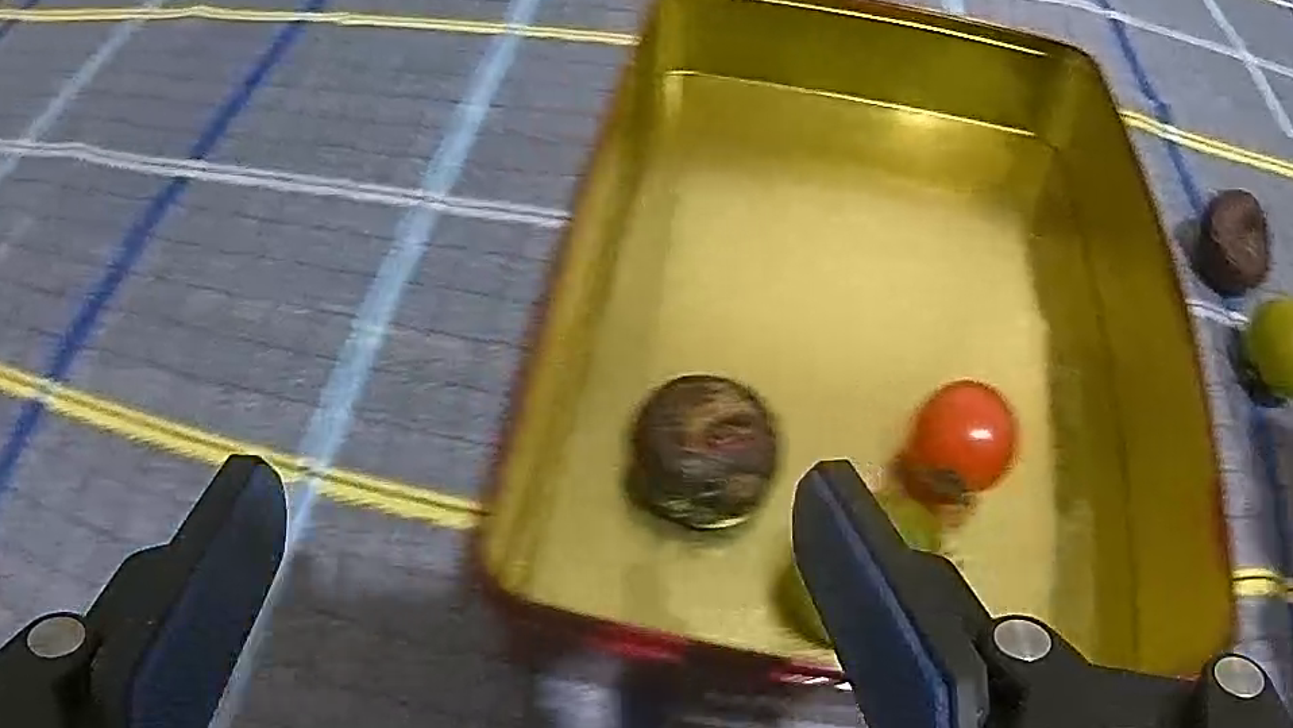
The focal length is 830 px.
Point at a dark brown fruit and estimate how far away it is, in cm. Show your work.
Position in the image: (701, 438)
Opposite edges: (678, 524), (727, 378)
Size in pixels = √((727 - 678)² + (524 - 378)²) = 154 px
True size ≈ 3.9 cm
Depth = focal length × true size / size in pixels = 830 × 3.9 / 154 = 21.0 cm
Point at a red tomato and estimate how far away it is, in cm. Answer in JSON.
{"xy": [963, 443], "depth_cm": 18.7}
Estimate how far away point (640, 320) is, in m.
0.249
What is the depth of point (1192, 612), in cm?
13.9
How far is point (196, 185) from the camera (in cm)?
30.3
